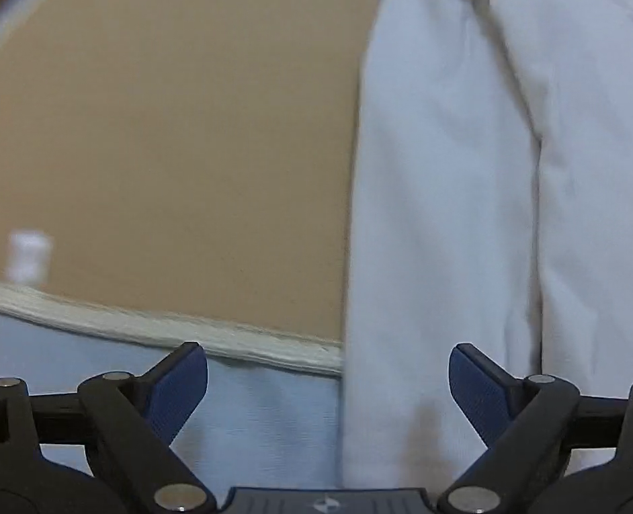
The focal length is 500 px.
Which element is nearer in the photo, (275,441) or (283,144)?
(275,441)

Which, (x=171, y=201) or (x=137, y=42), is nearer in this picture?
(x=171, y=201)

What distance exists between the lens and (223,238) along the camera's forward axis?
0.761 ft

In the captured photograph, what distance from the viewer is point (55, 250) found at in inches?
8.91

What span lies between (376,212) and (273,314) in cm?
6.8

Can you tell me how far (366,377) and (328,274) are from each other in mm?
50

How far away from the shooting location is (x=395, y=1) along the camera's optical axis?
33.1 cm

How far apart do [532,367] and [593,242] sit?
7.6 cm

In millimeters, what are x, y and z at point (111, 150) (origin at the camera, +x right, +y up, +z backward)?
(-115, 59, -261)

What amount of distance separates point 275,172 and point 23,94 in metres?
0.197

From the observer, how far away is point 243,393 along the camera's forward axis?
19.6cm

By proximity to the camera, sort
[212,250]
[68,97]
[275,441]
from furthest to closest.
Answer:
[68,97] → [212,250] → [275,441]

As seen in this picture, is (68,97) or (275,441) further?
(68,97)

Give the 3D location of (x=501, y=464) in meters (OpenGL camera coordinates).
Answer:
(0.028, -0.032, -0.068)

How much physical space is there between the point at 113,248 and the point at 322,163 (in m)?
0.114

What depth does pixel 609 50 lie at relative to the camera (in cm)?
30.9

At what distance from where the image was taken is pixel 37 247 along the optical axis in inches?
8.93

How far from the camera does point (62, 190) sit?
0.806 ft

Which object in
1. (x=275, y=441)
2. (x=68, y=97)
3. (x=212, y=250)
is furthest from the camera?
(x=68, y=97)

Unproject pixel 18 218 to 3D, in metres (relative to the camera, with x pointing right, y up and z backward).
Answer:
(-0.161, 0.019, -0.236)

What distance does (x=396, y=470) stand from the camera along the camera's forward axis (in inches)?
7.11

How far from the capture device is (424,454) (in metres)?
0.184

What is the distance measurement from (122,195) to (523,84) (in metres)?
0.244
